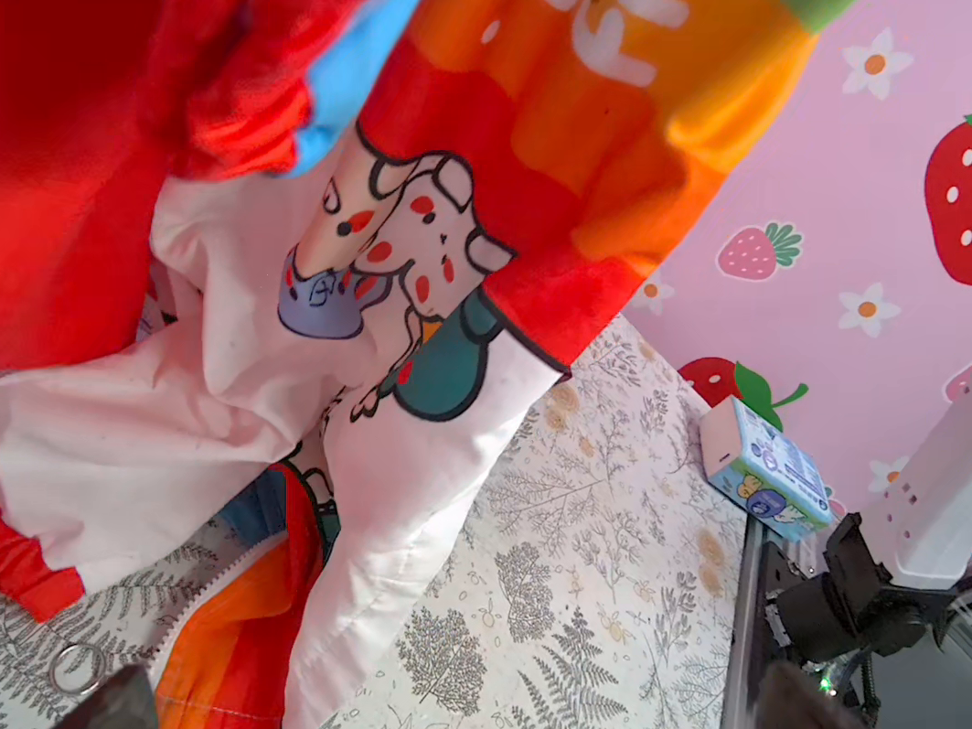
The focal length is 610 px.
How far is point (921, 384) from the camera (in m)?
0.728
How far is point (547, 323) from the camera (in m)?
0.182
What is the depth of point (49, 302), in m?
0.227
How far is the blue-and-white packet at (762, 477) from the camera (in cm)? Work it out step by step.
Physical size ≈ 9.3 cm
Edges: (739, 507), (790, 442)
Size in pixels = sqrt((790 - 739)^2 + (507 - 442)^2) = 83 px
Distance = focal length * physical size / size in pixels = 610 * 9.3 / 83 = 68.3 cm
